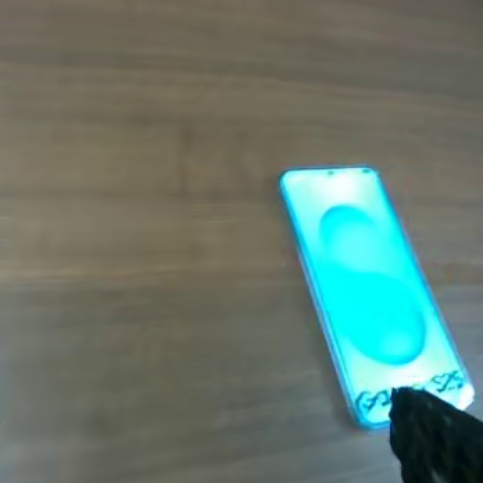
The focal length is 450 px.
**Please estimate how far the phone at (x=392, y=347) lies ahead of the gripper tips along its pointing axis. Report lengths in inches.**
Roughly 4.5 inches ahead of the tips.

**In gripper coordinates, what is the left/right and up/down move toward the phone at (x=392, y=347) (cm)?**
Shift 10.4 centimetres right and 7.3 centimetres down.

